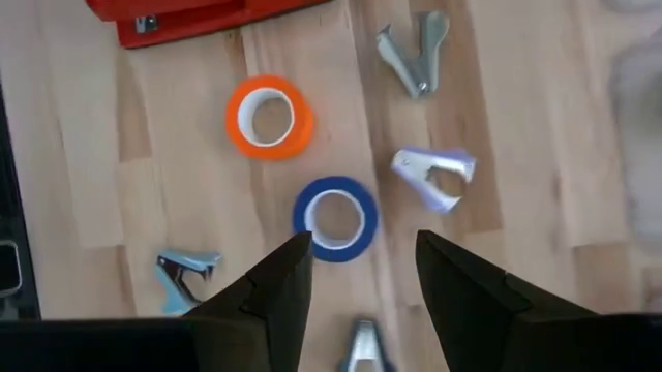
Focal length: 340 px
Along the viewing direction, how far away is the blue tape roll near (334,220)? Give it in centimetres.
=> 26.3 centimetres
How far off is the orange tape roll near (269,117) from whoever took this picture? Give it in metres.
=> 0.268 metres
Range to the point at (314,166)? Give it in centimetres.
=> 26.4 centimetres
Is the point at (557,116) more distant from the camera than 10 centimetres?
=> Yep
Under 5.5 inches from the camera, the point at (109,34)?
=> Nope
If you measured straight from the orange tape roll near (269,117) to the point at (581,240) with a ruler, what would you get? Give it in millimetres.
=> 251 millimetres
